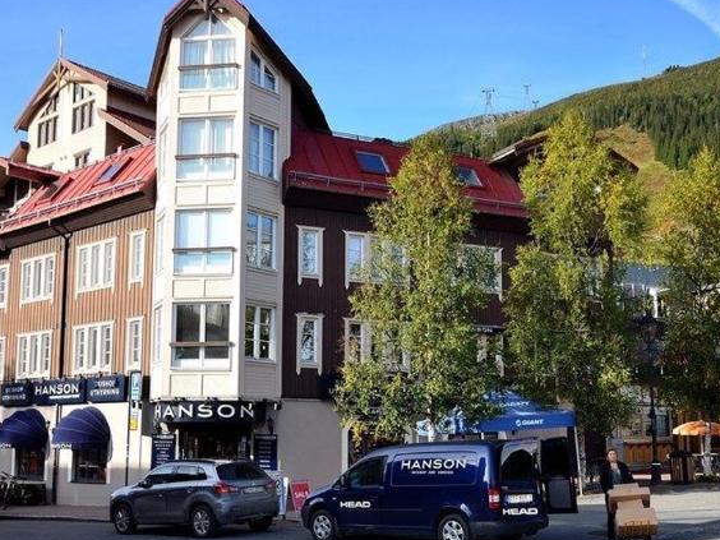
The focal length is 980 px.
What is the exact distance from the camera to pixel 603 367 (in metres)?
28.3

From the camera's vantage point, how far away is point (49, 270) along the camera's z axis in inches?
1494

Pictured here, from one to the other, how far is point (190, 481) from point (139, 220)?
14.5 m

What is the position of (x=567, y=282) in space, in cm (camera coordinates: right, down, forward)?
(618, 38, 2887)

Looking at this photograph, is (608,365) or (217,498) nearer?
(217,498)

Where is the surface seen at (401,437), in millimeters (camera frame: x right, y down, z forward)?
(1228, 4938, 28685)

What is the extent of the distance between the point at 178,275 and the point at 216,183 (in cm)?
318

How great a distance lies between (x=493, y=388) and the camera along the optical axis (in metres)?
27.0

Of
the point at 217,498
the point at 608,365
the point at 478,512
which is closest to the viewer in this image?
the point at 478,512

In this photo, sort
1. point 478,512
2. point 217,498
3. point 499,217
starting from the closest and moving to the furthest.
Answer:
point 478,512, point 217,498, point 499,217

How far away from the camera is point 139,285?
110 feet

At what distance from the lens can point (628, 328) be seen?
95.1 ft

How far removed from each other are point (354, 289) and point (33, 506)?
13382 millimetres

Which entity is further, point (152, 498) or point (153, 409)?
point (153, 409)

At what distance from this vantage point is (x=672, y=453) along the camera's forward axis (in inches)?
1277

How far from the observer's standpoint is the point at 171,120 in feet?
106

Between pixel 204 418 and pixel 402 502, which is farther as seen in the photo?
pixel 204 418

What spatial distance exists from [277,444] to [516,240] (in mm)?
11903

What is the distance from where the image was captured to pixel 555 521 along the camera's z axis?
71.5ft

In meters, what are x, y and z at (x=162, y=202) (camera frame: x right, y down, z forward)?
(-6.47, -2.22, 32.47)

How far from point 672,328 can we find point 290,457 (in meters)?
12.7

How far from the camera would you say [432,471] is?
17.5 m

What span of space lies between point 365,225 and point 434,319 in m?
8.76
